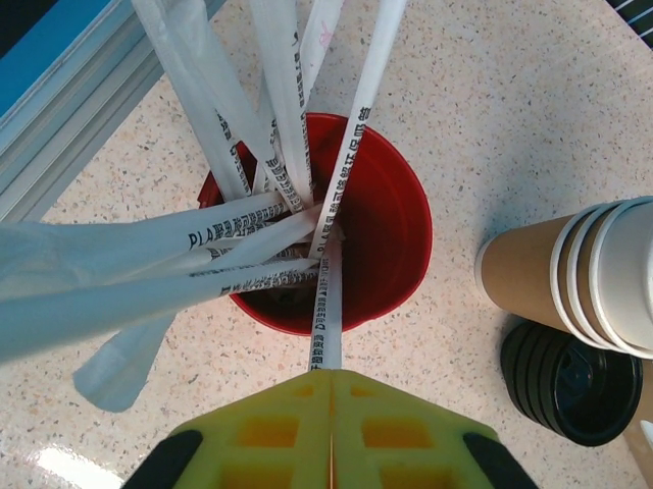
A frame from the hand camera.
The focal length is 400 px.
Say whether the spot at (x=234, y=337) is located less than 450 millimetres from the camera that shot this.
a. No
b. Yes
b. Yes
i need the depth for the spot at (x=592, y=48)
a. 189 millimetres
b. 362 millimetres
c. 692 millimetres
b. 362 millimetres
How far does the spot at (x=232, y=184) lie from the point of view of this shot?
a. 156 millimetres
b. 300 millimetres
a. 156 millimetres
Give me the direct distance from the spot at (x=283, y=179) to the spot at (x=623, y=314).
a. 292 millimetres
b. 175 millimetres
b. 175 millimetres
